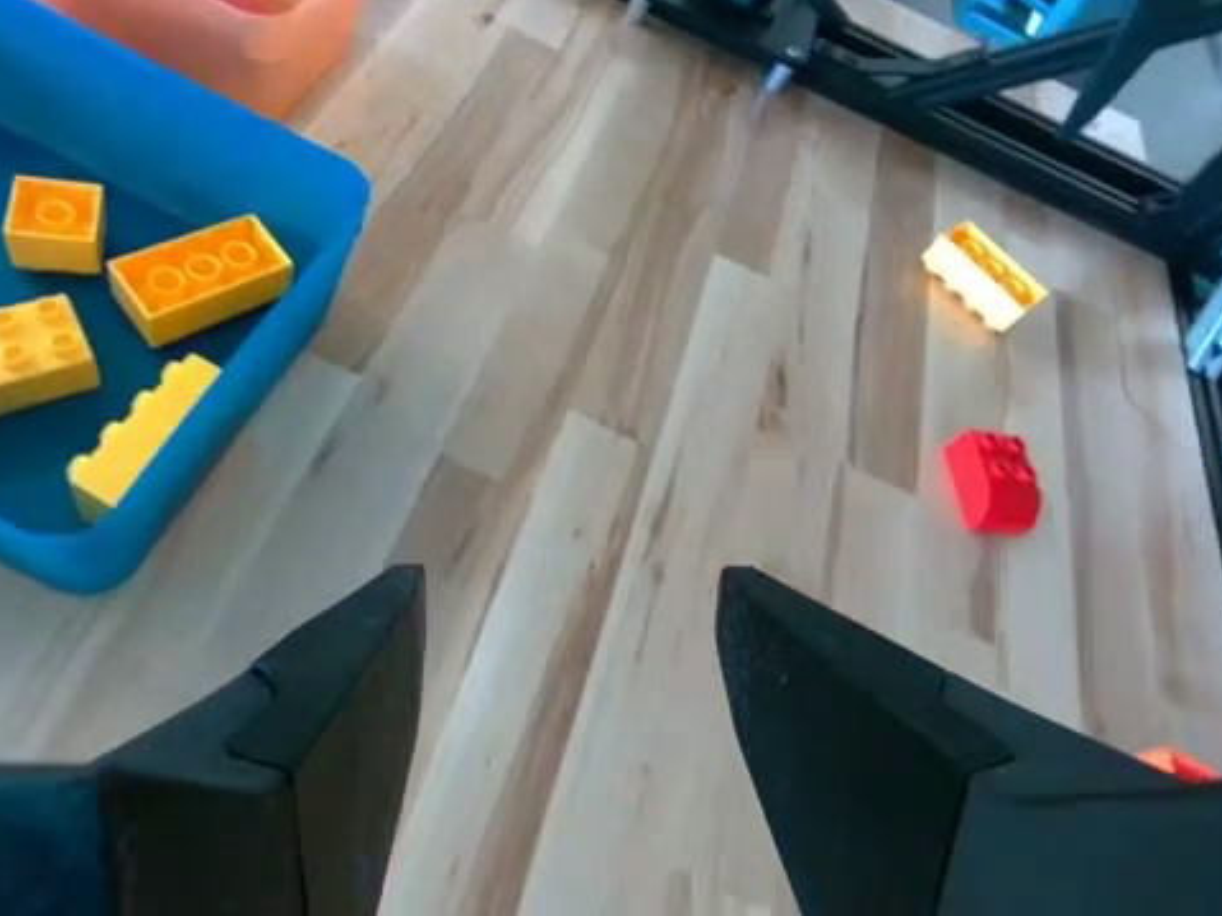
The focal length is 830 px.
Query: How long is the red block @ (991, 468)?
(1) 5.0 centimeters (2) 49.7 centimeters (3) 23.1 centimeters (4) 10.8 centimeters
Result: (1) 5.0 centimeters
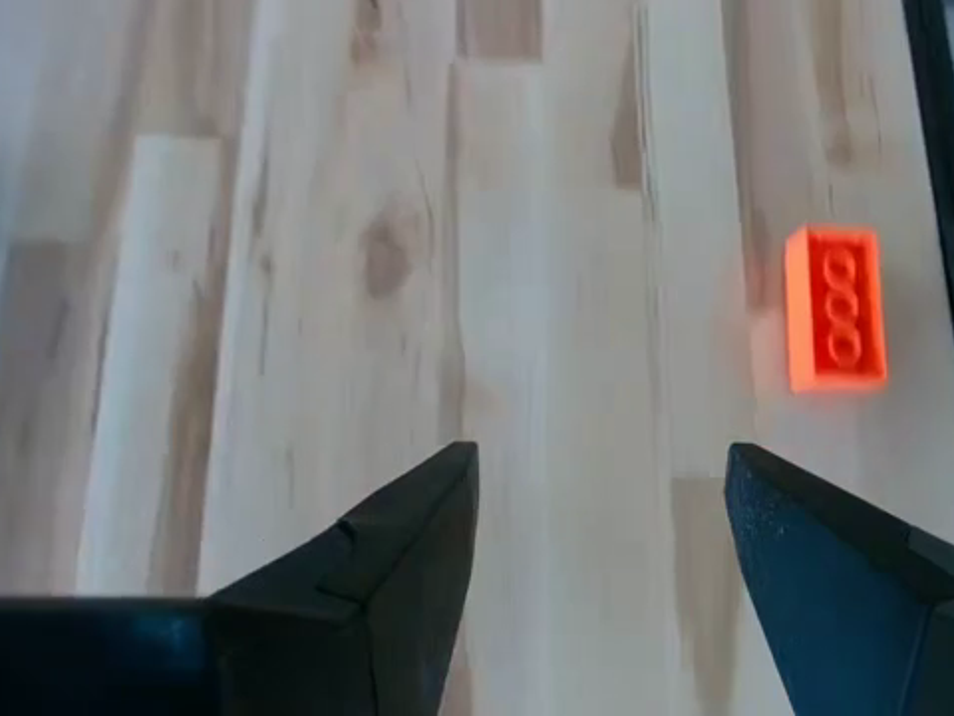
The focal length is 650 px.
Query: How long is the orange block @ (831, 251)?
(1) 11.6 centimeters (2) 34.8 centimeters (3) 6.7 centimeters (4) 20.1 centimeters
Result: (3) 6.7 centimeters
